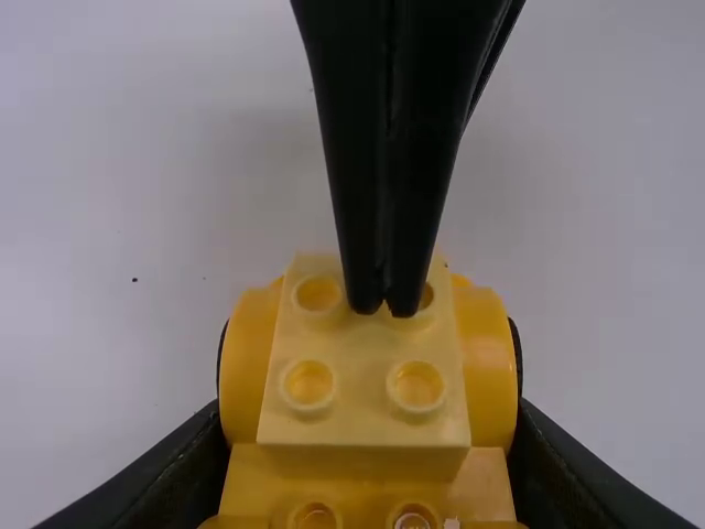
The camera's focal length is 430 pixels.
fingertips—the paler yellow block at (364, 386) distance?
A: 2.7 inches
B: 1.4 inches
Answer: B
